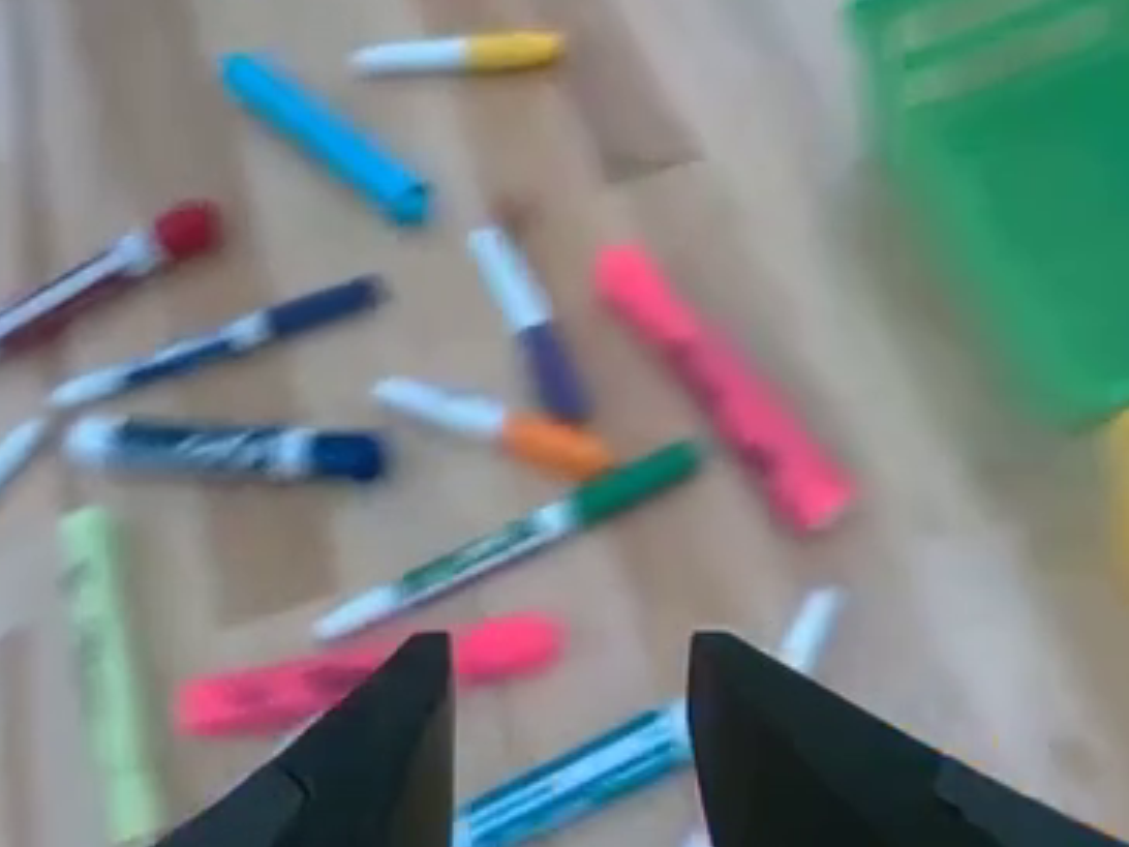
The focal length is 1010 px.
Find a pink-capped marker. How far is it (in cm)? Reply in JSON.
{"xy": [804, 485], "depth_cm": 30.2}
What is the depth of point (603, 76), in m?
0.395
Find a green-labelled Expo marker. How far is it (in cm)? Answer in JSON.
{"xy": [628, 485], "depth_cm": 32.2}
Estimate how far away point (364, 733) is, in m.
0.081
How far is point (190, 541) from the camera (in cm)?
36.2
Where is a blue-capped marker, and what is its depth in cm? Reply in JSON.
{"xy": [268, 94], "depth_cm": 41.2}
